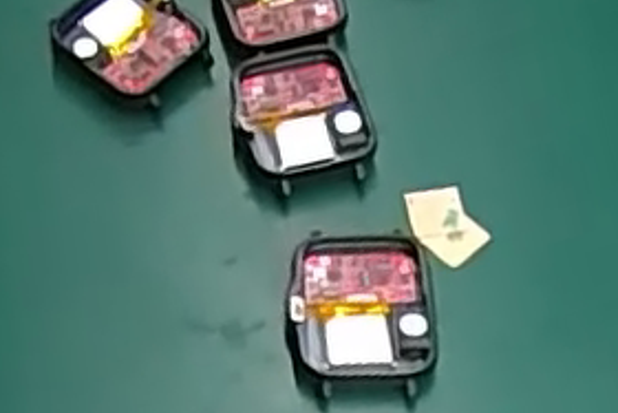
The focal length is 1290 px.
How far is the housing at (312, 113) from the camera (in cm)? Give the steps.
Edges: (257, 58), (288, 197)
Real size ≈ 4.3 cm
Apparent size = sqrt((288 - 257)^2 + (197 - 58)^2) = 142 px
Distance = focal length * real size / apparent size = 1290 * 4.3 / 142 = 39.1 cm
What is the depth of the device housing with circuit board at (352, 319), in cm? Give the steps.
Edges: (327, 236), (327, 402)
Real size ≈ 4.5 cm
Apparent size = 402 - 236 = 166 px
Distance = focal length * real size / apparent size = 1290 * 4.5 / 166 = 35.0 cm
